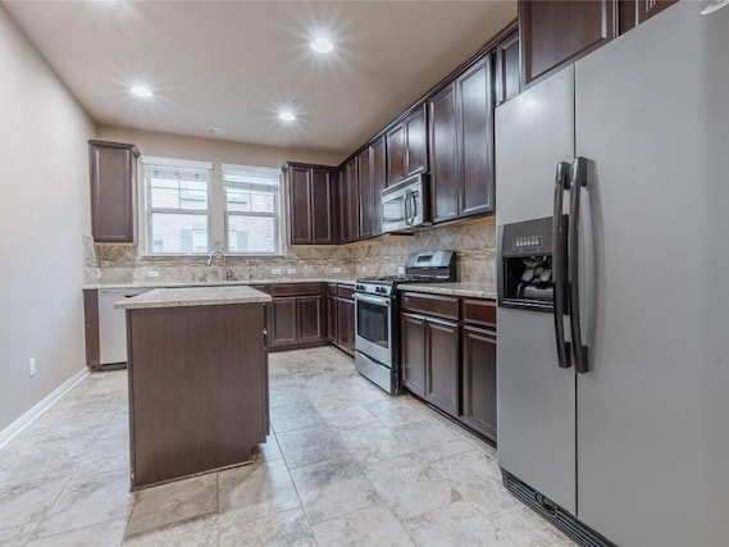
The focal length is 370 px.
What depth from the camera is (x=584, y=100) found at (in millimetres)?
1286

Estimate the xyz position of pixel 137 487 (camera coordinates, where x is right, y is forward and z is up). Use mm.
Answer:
(-1106, 1848, -1047)

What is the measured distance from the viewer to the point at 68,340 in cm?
344

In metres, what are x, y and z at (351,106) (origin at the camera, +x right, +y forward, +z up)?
(-0.13, 3.91, 1.77)

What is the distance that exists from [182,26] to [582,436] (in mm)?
3346

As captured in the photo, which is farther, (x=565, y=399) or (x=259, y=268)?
(x=259, y=268)

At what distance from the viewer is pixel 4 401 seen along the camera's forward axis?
94.0 inches

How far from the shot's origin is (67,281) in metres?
3.46

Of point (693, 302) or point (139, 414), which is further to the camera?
point (139, 414)

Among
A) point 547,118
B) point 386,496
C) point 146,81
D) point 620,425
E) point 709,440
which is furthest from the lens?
point 146,81

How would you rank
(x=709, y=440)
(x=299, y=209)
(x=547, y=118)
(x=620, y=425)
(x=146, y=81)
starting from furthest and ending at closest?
(x=299, y=209)
(x=146, y=81)
(x=547, y=118)
(x=620, y=425)
(x=709, y=440)

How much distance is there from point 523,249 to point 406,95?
8.89 feet

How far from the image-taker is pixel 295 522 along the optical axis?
1.58 m

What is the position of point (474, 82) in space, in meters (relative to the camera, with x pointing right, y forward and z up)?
(0.76, 2.50, 1.31)

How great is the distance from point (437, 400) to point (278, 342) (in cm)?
262

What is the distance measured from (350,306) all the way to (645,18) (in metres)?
3.38

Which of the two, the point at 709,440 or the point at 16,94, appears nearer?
the point at 709,440

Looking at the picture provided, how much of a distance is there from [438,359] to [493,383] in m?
0.54

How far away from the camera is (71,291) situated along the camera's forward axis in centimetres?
354

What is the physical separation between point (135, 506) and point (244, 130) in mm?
4032

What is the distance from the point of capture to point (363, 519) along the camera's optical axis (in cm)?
157

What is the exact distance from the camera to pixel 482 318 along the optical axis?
2112mm

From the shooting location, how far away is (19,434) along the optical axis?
8.11 feet
